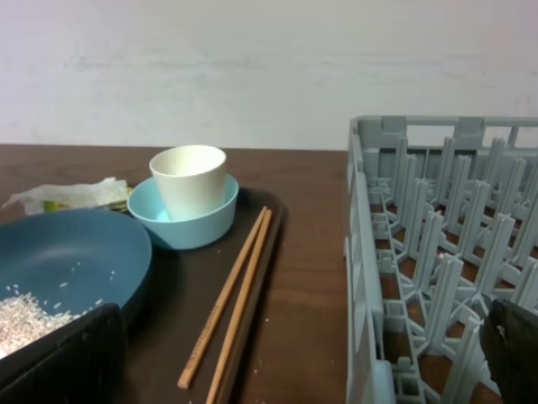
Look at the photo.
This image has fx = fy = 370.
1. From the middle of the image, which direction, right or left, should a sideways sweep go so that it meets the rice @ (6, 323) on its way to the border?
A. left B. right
A
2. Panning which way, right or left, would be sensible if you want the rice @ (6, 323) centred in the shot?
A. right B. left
B
